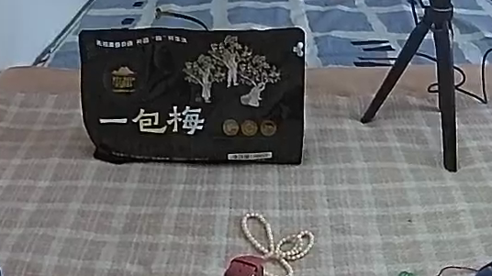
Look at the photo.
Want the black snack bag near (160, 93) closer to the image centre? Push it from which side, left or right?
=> left
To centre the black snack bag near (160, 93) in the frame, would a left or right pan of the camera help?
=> left
